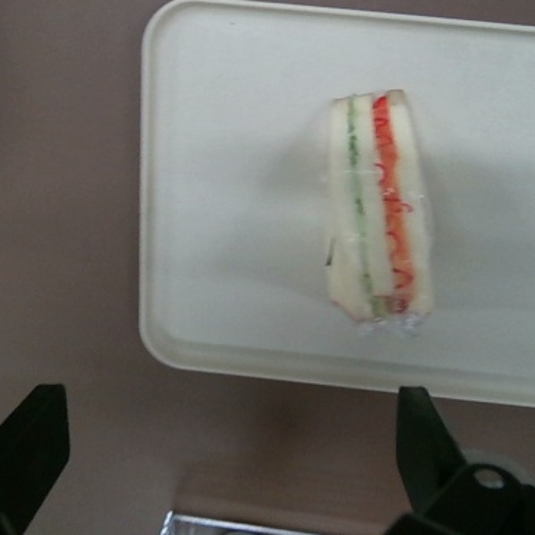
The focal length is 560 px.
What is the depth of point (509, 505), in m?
0.10
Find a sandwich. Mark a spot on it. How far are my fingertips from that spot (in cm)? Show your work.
Where the fingertips would meet: at (237, 392), depth ≈ 16.3 cm
Sandwich: at (378, 211), depth ≈ 31.0 cm
Ahead = object depth - fingertip depth = 31.0 - 16.3 = 14.7 cm
Right of the fingertips ≈ 6.7 cm
Down from the fingertips ≈ -5.3 cm
Distance = √(ahead² + right² + down²) = √(14.7² + 6.7² + (-5.3)²) = 17.0 cm
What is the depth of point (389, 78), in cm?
35.8
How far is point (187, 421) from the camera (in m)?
0.45
